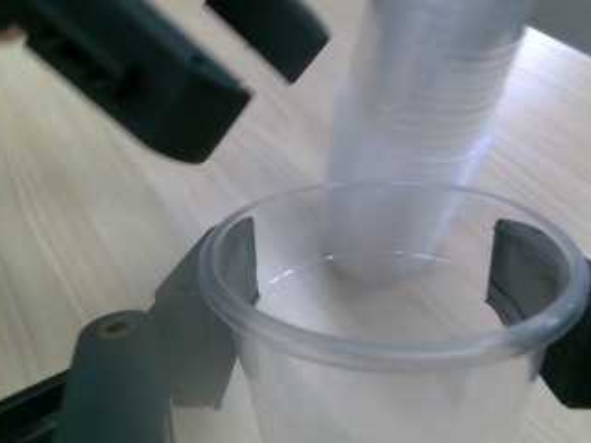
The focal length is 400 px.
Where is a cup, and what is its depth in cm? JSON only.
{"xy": [385, 360], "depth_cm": 6.1}
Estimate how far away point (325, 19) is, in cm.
41.9
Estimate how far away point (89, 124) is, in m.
0.280
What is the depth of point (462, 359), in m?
0.062
